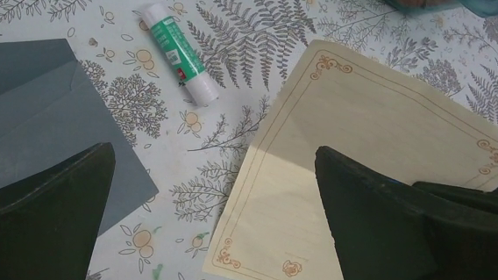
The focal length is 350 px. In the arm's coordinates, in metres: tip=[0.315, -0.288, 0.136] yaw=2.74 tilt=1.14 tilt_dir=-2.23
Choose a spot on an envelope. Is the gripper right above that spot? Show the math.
Envelope: at (24, 109)
Where the gripper would land: (140, 163)
Gap right in the image ~ -0.078 m
Gap up in the image ~ 0.032 m
Image right, in the arm's axes = (cos(yaw), sin(yaw)) = (cos(2.74), sin(2.74)) = (-0.920, 0.391)
Image up, in the arm's axes = (-sin(yaw), cos(yaw)) = (-0.391, -0.920)
Move = gap right * image right + gap up * image up = -0.078 * (-0.920, 0.391) + 0.032 * (-0.391, -0.920) = (0.059, -0.060) m
New position = tip + move = (0.315, -0.288) + (0.059, -0.060) = (0.374, -0.348) m
Length of the move = sqrt(0.059**2 + (-0.060)**2) = 0.084 m
Lined up (within 0.02 m)? 0.084 >= 0.02, so no
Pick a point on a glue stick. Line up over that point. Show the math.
Glue stick: at (183, 60)
Where the gripper would land: (140, 163)
Gap right in the image ~ 0.023 m
Gap up in the image ~ 0.075 m
Image right, in the arm's axes = (cos(yaw), sin(yaw)) = (cos(2.74), sin(2.74)) = (-0.920, 0.391)
Image up, in the arm's axes = (-sin(yaw), cos(yaw)) = (-0.391, -0.920)
Move = gap right * image right + gap up * image up = 0.023 * (-0.920, 0.391) + 0.075 * (-0.391, -0.920) = (-0.050, -0.060) m
New position = tip + move = (0.315, -0.288) + (-0.050, -0.060) = (0.265, -0.348) m
Length of the move = sqrt((-0.050)**2 + (-0.060)**2) = 0.078 m
Lined up before moving (within 0.02 m)? 0.078 >= 0.02, so no
